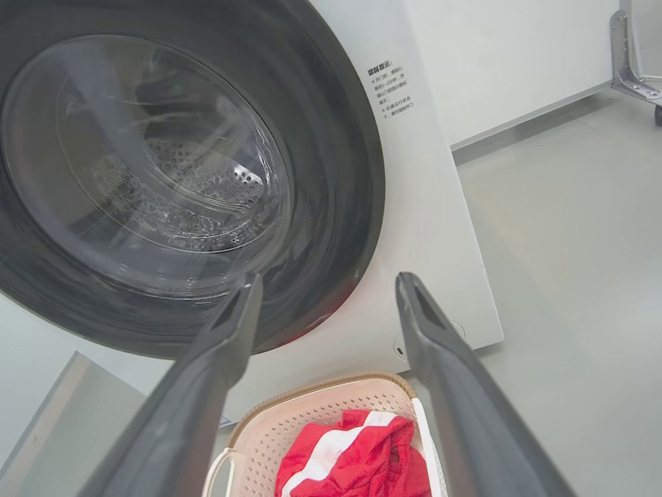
Which is nearer in depth, the basket at (314, 406) or the point at (609, 215)?
[A] the point at (609, 215) [B] the basket at (314, 406)
B
Which is nearer in depth, the point at (222, 352) or the point at (660, 443)?
[A] the point at (222, 352) [B] the point at (660, 443)
A
Which is nearer in depth, the point at (494, 169) or the point at (414, 163)?
[A] the point at (494, 169) [B] the point at (414, 163)
B
